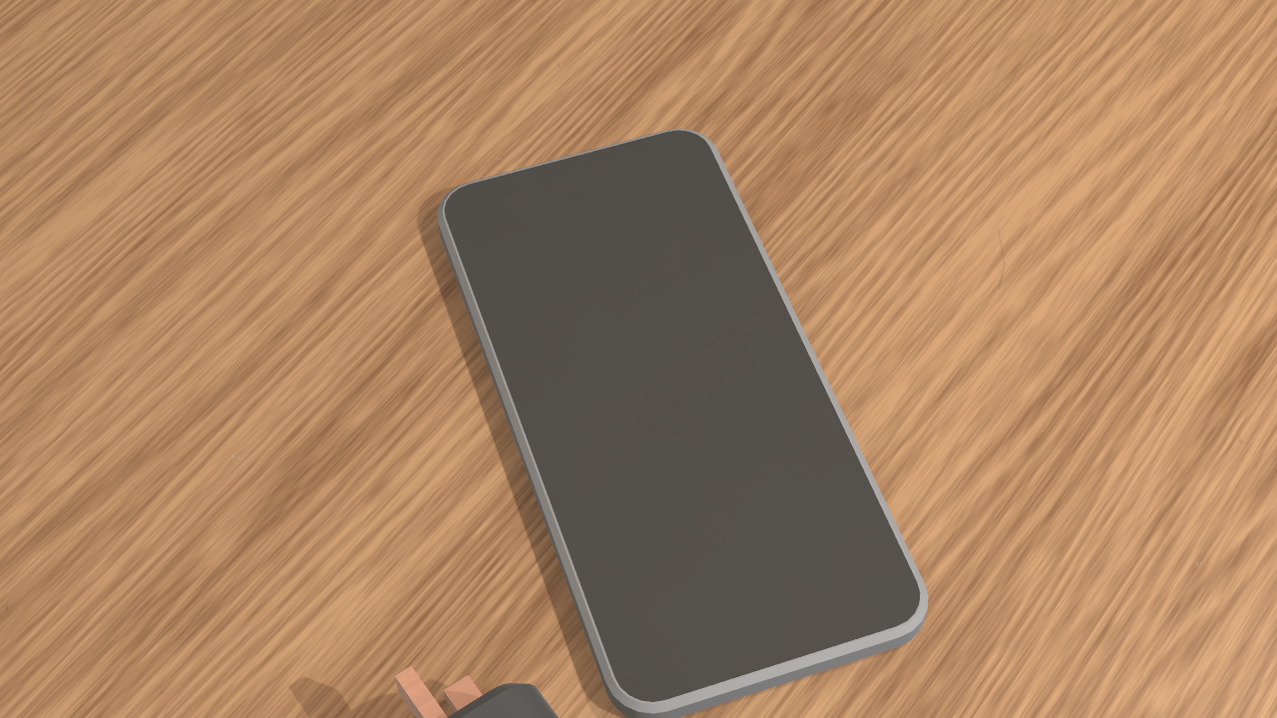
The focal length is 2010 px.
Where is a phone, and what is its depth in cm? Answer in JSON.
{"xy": [676, 427], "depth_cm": 47.0}
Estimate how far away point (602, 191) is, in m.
0.511
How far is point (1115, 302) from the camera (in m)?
0.500
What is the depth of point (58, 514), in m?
0.467
